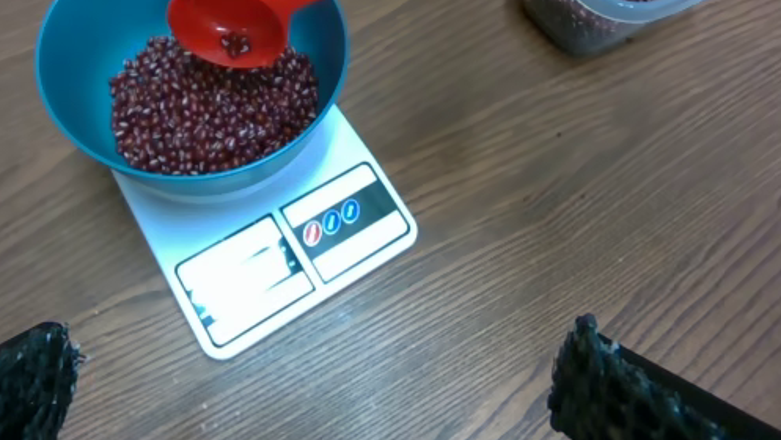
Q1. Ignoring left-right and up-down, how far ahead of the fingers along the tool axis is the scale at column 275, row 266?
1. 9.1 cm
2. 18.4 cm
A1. 2

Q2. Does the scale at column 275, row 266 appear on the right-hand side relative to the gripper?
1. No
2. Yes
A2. 1

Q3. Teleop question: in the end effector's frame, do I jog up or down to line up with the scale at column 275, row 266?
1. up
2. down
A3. 2

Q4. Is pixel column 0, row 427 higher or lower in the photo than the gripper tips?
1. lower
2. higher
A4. 1

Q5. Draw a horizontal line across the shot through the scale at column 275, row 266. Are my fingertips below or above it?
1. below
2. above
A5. 1

